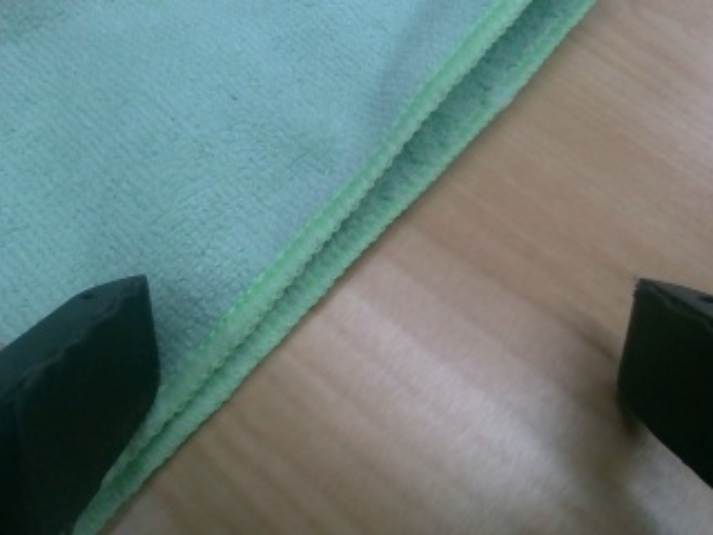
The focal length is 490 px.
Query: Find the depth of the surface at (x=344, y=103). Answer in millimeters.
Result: Roughly 120 mm
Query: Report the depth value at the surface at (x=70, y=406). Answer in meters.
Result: Roughly 0.062 m
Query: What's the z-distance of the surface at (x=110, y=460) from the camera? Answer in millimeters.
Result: Roughly 71 mm
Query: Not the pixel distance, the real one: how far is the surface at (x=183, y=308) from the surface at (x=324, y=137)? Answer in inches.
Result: Roughly 2.1 in
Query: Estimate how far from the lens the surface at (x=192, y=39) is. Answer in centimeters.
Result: Roughly 12.7 cm
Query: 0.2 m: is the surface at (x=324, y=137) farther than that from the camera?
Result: No
